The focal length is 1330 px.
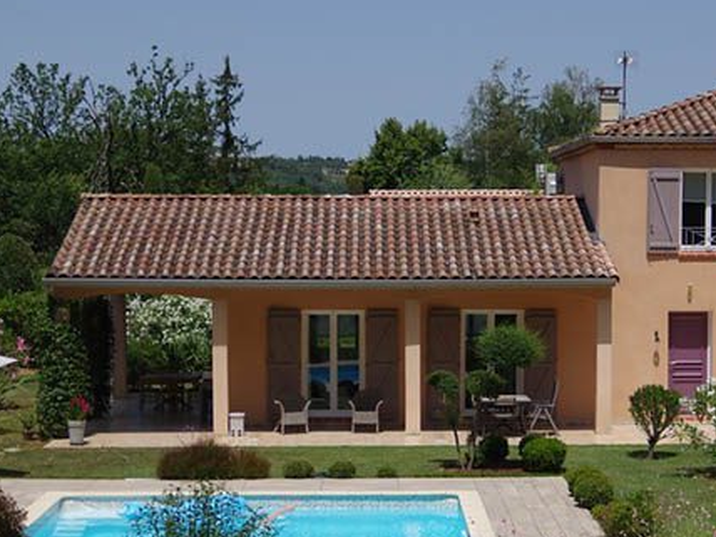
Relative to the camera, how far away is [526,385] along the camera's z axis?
24.7 metres

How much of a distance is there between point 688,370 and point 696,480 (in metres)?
6.46

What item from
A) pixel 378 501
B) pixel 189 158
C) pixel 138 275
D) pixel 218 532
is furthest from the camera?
pixel 189 158

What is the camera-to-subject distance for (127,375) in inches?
1206

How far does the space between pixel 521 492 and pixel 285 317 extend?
7688 millimetres

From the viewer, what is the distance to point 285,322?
2469 cm

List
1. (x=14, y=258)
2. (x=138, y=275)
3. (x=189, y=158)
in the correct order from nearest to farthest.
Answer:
(x=138, y=275), (x=14, y=258), (x=189, y=158)

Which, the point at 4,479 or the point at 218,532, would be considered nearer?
the point at 218,532

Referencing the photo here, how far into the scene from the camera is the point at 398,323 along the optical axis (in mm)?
24704

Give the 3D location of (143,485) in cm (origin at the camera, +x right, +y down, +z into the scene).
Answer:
(-303, 307, 1887)

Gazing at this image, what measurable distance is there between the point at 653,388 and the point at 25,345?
16959 mm

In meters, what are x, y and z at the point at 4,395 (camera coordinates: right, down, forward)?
(-6.74, 2.43, 25.71)

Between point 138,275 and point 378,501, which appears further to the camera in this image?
point 138,275

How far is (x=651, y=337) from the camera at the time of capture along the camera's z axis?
24.9 metres

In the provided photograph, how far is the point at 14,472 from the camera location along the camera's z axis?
20.3 m

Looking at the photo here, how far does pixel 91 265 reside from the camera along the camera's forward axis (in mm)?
23959

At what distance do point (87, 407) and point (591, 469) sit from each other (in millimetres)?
10110

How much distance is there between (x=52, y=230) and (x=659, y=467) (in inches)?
1294

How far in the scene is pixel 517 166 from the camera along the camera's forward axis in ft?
242

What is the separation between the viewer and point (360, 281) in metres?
23.4

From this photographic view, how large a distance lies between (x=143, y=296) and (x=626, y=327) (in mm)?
11993

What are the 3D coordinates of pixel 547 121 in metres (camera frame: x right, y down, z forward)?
(10.72, -8.30, 75.25)
